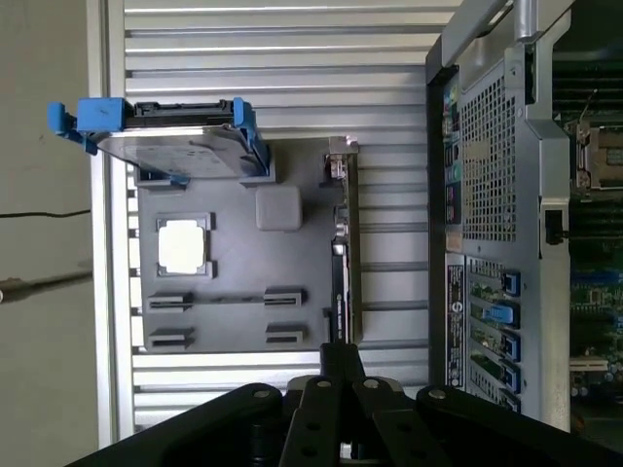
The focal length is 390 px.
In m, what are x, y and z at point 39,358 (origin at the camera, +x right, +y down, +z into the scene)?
(-0.867, 0.384, 1.209)

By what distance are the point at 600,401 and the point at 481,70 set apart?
322mm

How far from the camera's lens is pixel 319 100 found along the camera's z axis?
0.383 m

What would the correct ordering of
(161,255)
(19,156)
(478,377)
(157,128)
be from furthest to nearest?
(19,156), (161,255), (478,377), (157,128)

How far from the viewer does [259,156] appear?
30.0 centimetres

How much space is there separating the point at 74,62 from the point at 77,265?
64.1 cm

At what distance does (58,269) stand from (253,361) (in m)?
1.114

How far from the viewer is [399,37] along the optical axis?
381mm

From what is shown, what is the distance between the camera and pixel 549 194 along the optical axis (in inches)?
8.43

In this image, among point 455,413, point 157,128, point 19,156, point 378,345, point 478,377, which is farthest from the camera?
point 19,156

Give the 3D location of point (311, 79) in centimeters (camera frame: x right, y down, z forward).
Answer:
(-0.1, -15.8, 38.2)

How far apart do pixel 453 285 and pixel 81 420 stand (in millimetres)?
1327

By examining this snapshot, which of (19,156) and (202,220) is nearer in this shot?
(202,220)

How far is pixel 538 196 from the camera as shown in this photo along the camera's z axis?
0.707ft

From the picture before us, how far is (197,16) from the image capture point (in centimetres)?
38.1

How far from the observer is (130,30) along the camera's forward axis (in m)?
0.382

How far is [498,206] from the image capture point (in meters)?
0.263

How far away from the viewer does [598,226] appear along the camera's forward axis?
1.189 feet

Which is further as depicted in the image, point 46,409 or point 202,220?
point 46,409

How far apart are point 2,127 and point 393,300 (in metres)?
1.415

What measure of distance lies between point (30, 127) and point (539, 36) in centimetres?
144.5

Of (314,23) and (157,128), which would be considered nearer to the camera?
(157,128)

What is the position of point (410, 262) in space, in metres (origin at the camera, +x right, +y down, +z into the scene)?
(0.098, 0.025, 0.386)
